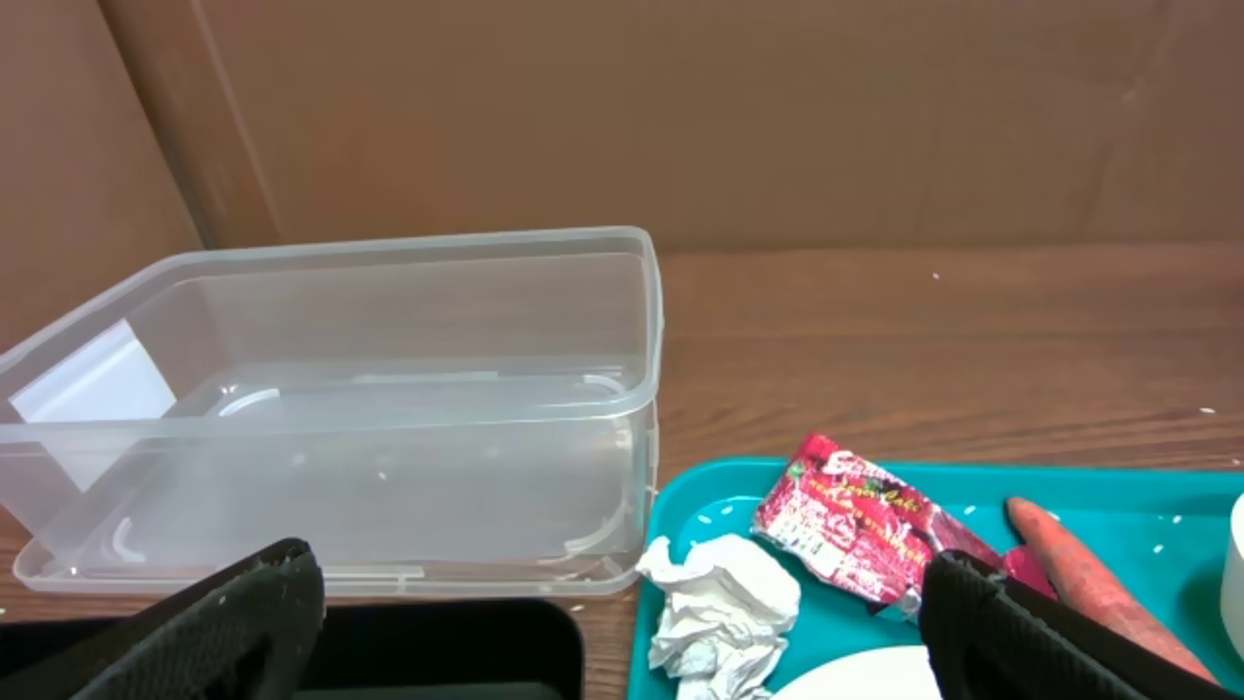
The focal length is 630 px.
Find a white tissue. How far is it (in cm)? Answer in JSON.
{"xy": [731, 592], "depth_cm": 24.5}
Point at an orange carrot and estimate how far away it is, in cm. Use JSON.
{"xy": [1091, 590], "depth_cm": 24.8}
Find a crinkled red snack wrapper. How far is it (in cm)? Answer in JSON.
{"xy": [844, 514], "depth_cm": 29.2}
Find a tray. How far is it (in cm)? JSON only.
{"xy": [1147, 516], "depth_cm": 30.2}
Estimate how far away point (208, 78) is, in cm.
60.7
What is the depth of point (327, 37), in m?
0.567
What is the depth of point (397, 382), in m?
0.439
